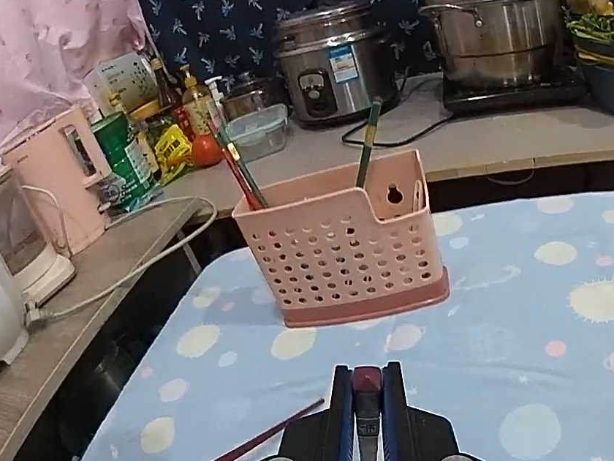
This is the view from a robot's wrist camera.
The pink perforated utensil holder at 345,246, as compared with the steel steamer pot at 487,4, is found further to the left in the image.
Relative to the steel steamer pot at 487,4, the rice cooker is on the left in the image.
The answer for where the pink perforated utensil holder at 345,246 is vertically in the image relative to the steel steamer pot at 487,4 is down.
